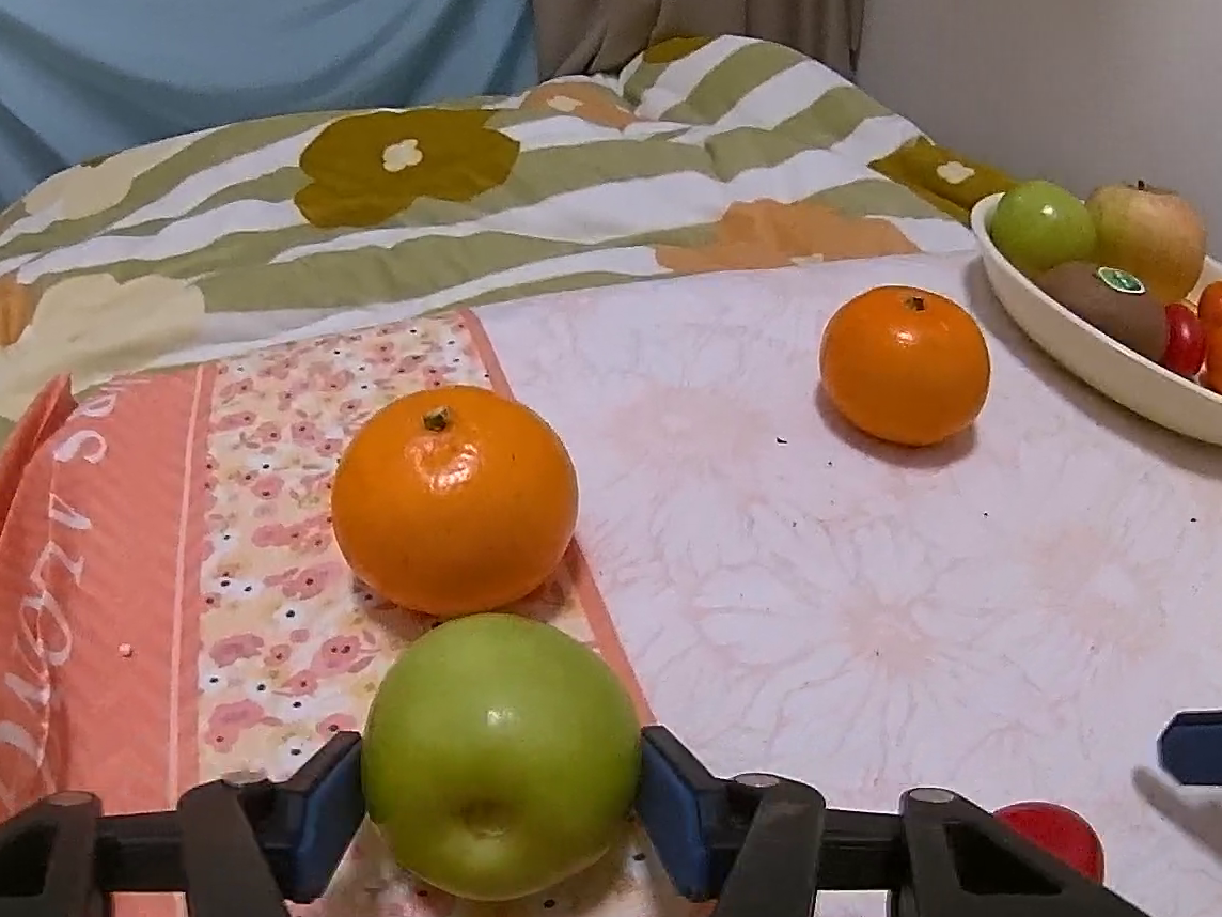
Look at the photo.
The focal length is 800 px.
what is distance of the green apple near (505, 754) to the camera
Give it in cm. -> Its depth is about 12.9 cm.
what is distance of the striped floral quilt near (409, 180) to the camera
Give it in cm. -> Its depth is about 80.8 cm.
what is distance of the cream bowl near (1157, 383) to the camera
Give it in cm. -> Its depth is about 21.3 cm.
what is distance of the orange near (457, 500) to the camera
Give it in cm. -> Its depth is about 18.1 cm.
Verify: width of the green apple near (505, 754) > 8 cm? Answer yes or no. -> No.
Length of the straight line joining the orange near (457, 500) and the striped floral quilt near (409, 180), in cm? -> About 76.0 cm apart.
